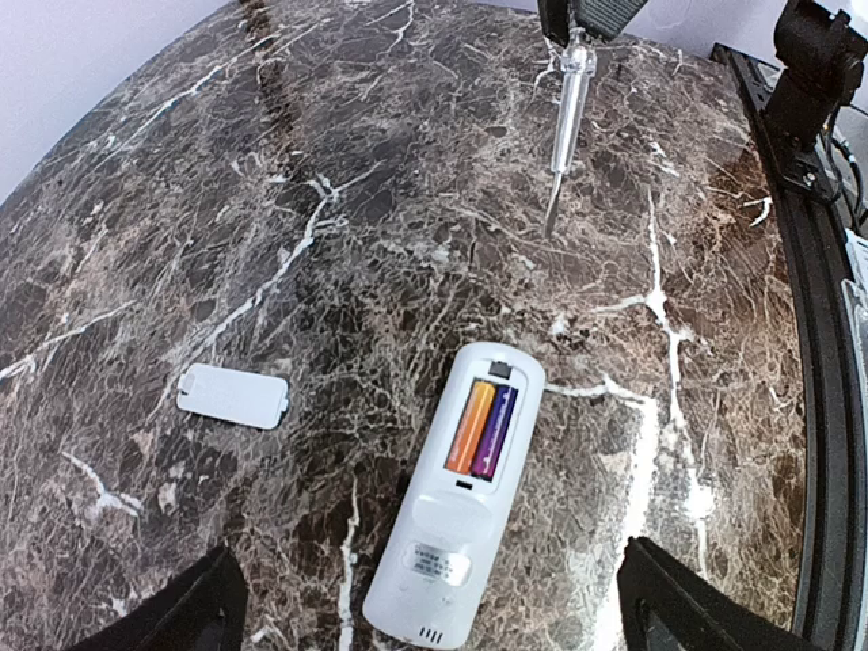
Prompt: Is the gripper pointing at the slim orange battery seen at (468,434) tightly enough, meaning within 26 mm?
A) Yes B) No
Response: B) No

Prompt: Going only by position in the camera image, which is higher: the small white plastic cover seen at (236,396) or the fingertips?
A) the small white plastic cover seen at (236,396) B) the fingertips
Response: A) the small white plastic cover seen at (236,396)

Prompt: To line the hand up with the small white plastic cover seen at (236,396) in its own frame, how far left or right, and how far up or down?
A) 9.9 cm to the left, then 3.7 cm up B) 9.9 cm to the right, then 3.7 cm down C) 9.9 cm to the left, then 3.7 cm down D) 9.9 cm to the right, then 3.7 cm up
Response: C) 9.9 cm to the left, then 3.7 cm down

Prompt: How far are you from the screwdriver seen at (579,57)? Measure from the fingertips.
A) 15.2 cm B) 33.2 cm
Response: A) 15.2 cm

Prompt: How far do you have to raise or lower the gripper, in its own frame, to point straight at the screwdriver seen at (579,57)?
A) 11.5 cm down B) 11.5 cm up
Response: B) 11.5 cm up

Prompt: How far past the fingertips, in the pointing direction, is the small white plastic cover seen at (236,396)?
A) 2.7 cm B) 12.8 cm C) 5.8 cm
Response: B) 12.8 cm

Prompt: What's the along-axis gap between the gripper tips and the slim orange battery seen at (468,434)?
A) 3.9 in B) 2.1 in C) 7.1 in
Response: A) 3.9 in

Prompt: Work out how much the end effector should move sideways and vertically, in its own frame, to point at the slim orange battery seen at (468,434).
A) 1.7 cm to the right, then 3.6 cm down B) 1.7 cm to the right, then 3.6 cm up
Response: A) 1.7 cm to the right, then 3.6 cm down

